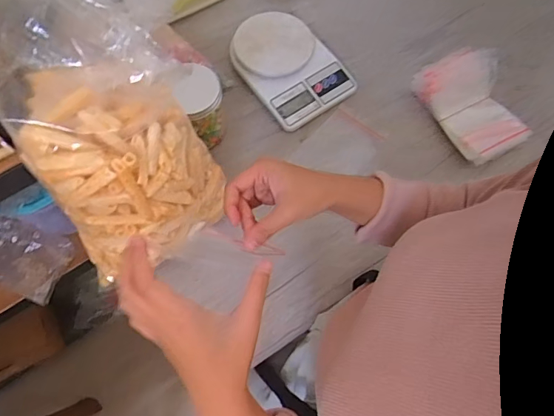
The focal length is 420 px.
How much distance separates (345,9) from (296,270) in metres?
0.531

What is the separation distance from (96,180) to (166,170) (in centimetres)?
7.6

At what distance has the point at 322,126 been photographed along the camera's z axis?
0.687 m

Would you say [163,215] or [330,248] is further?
[330,248]

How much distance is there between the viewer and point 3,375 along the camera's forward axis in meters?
1.130

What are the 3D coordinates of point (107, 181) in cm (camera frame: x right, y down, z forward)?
(-17.4, -2.7, 42.9)

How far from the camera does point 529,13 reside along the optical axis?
77.4cm

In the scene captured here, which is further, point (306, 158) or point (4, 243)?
point (4, 243)

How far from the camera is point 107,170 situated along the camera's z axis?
0.424m

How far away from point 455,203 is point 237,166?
36.5cm

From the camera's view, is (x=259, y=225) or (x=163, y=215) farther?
(x=163, y=215)

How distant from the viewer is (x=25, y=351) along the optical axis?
1136 mm

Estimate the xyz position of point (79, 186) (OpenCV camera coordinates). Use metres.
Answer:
(-0.207, -0.022, 0.437)

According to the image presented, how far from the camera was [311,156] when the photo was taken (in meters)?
0.689

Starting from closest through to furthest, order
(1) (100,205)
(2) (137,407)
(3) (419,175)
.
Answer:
(1) (100,205) → (3) (419,175) → (2) (137,407)

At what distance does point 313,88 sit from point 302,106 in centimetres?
3.7

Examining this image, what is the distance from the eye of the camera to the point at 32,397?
1.296 m

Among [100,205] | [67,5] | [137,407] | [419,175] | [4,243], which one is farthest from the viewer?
[137,407]

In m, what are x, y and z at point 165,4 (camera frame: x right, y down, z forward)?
(-0.159, -0.291, 0.596)

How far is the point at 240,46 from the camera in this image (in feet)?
2.341

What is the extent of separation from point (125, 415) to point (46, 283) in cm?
89.1

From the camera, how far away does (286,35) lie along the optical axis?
2.406ft

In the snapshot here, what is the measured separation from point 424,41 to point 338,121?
0.898ft
